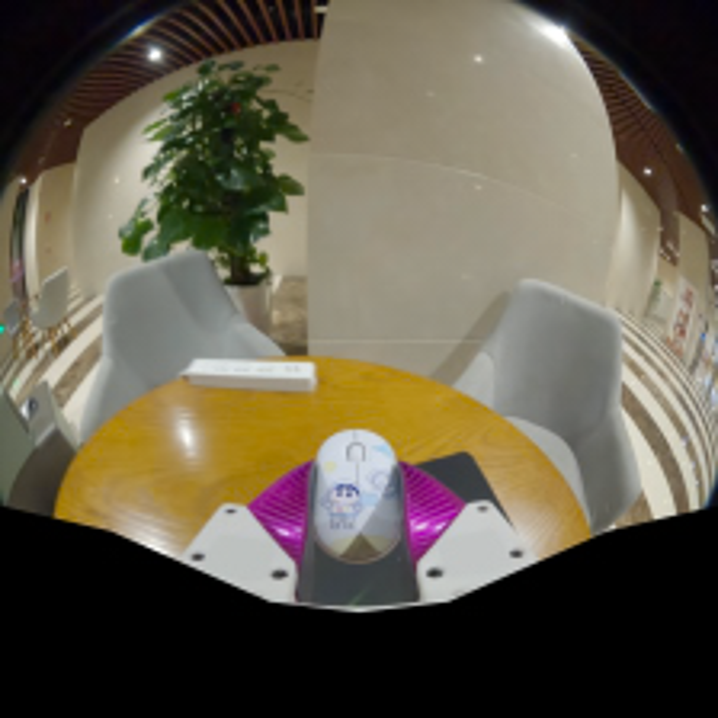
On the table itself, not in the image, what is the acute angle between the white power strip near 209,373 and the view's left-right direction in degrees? ~2°.
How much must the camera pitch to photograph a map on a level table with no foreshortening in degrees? ~56°.
